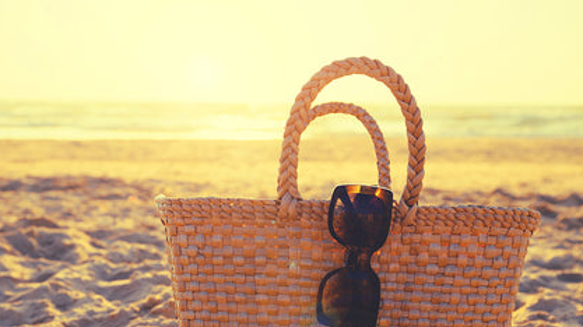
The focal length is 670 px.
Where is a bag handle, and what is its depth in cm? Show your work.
Pixel: (302, 120)
Edges: (281, 154), (420, 111)
Apparent span = √((420 - 281)² + (154 - 111)²) = 145 px
Physical span ≈ 14.1 cm
Depth = focal length · physical span / apparent span = 670 · 14.1 / 145 = 65.2 cm
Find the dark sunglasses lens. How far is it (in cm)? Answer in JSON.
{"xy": [350, 299], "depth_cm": 65.8}
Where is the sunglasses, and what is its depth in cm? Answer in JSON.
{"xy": [360, 245], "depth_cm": 64.7}
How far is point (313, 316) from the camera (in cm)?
69.4
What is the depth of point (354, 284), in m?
0.655
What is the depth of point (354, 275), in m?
0.655
